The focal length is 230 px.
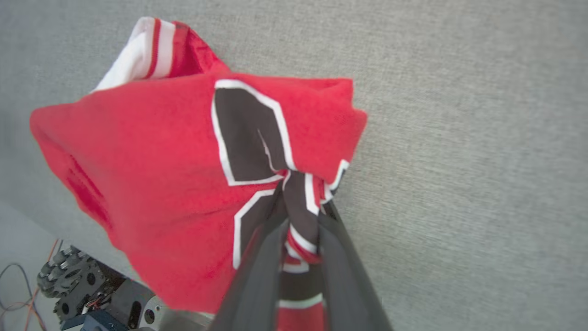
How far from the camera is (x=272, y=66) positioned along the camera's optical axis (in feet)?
0.499

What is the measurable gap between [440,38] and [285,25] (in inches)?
3.83

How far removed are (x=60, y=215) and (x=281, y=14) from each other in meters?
0.274

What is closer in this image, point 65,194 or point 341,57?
point 341,57

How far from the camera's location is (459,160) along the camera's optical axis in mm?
128

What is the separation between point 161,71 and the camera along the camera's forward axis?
0.131 m

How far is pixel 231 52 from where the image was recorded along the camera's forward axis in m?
0.159

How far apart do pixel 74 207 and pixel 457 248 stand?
0.310 meters

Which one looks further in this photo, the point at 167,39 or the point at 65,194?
the point at 65,194

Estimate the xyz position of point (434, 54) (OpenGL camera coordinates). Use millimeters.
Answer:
(85, 65, -132)

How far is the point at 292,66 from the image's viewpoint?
14.9cm

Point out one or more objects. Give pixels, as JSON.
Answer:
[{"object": "garment", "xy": [152, 152]}]

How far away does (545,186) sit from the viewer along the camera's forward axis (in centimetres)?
11.8

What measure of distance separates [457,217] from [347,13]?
0.142 metres

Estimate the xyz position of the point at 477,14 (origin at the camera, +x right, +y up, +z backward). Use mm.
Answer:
(110, 90, -129)

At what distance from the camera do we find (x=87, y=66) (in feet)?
0.623

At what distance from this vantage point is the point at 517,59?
12.4 cm

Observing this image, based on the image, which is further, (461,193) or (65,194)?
(65,194)
